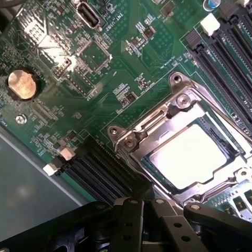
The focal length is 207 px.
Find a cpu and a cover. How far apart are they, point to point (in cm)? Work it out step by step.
Cpu: pixel (189, 156), depth ≈ 14.2 cm
Cover: pixel (164, 121), depth ≈ 13.5 cm
Offset in the image plane ≈ 3.0 cm
Depth offset = 14.2 - 13.5 = 0.7 cm
Straight-line distance = √(offset in the image plane² + depth offset²) = √(3.0² + 0.7²) = 3.1 cm
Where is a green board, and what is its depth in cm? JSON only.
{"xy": [113, 68], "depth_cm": 13.2}
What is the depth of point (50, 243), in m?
0.075
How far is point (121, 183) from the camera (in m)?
0.163
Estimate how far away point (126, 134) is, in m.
0.144
